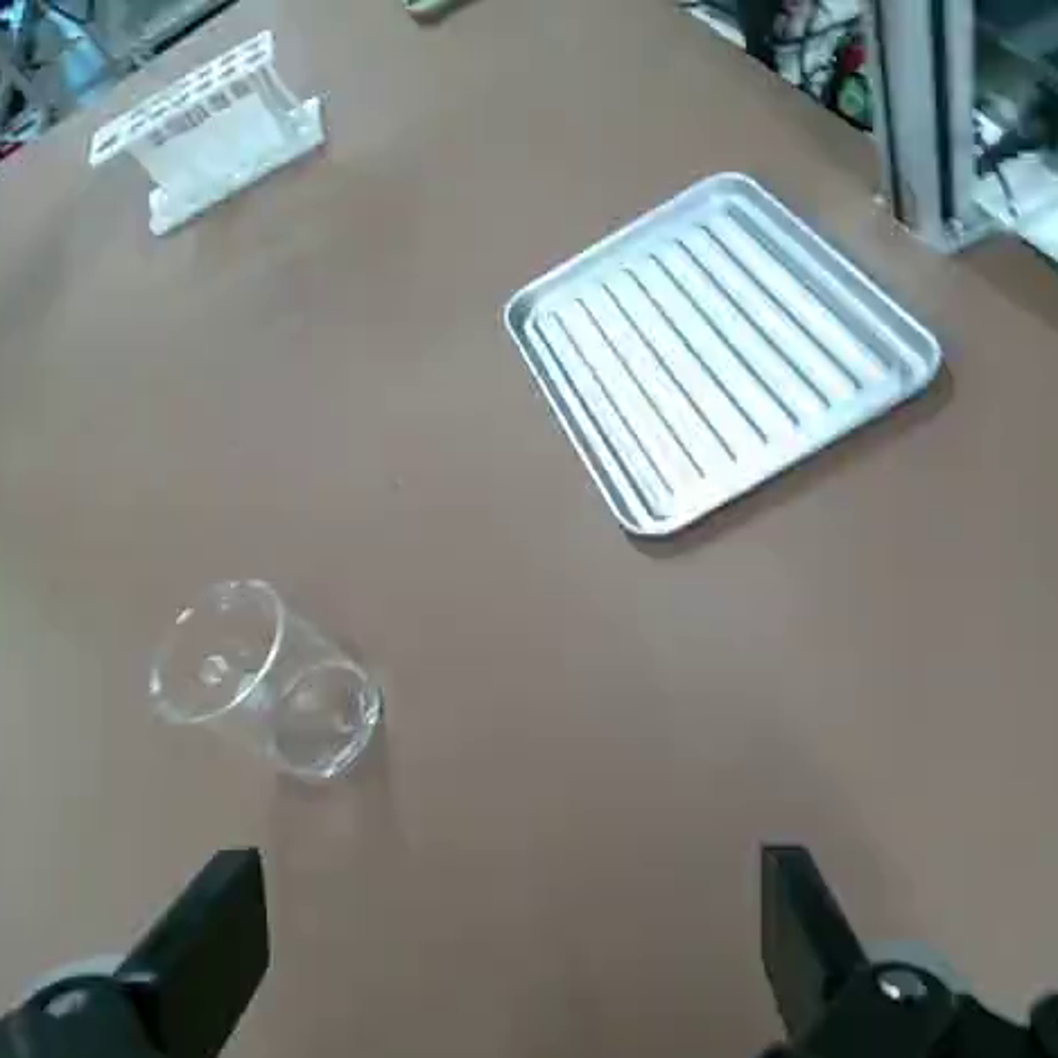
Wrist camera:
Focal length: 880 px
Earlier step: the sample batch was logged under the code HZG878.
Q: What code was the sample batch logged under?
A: The sample batch was logged under the code HZG878.
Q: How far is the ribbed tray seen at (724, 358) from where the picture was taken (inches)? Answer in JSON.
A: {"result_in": 21.2}
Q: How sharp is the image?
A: The image is somewhat soft and blurry, with little fine detail.
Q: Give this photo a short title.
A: Gripper above a lab-style tabletop
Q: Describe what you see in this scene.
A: A brown tabletop is seen from above, with several objects spread across it and two dark gripper fingers at the bottom edge. A clear glass container, a silvery tray with grooves and a white rack with holes along its top sit on the table. Cables and a metal post are visible in the background.
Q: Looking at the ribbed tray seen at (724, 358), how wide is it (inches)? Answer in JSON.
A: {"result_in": 8.0}
